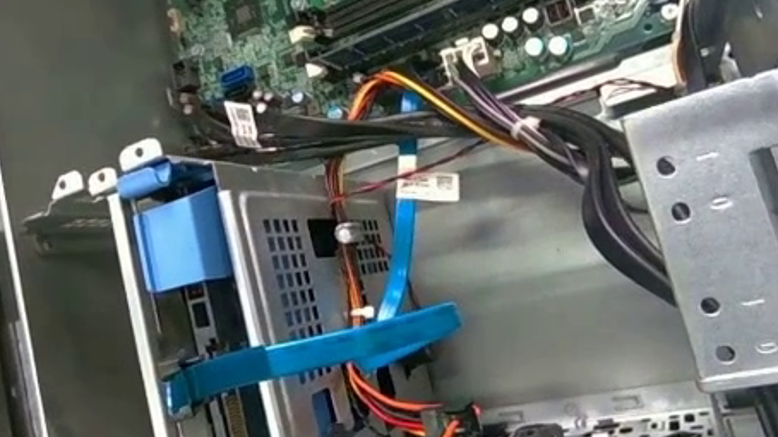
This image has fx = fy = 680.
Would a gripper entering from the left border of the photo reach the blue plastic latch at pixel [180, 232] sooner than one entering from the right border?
Yes
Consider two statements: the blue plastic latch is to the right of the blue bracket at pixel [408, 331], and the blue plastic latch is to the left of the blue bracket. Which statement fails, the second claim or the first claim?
The first claim
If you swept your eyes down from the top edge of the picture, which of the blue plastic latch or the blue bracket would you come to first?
The blue plastic latch
